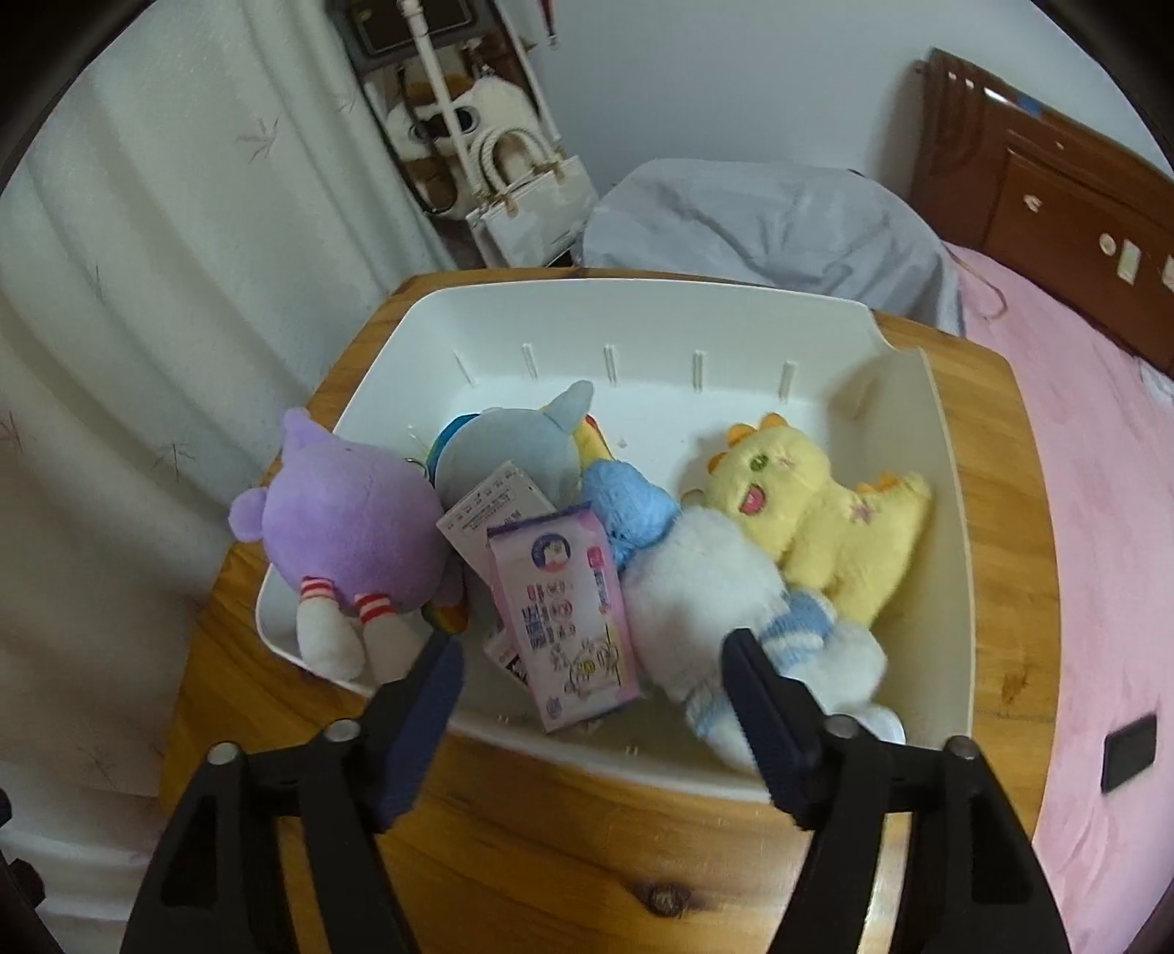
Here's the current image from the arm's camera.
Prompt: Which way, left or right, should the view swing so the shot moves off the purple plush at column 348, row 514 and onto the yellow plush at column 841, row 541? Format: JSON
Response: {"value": "right"}

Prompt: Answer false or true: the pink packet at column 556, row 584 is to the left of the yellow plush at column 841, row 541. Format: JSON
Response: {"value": "true"}

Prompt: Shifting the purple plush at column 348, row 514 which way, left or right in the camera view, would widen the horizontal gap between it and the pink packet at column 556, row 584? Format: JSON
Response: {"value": "left"}

